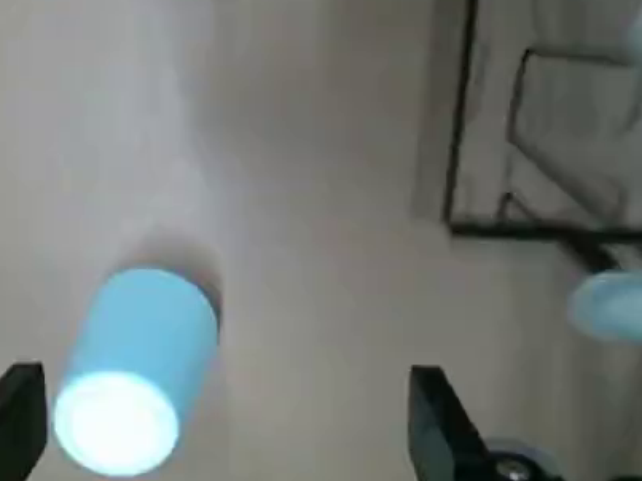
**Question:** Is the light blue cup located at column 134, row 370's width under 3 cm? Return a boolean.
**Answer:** false

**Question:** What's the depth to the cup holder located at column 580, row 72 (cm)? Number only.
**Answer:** 30.0

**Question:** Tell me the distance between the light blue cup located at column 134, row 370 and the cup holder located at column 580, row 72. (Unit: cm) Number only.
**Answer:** 25.3

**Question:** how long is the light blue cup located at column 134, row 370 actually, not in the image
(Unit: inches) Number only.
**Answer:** 4.1

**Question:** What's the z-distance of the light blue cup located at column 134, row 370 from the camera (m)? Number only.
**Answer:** 0.273

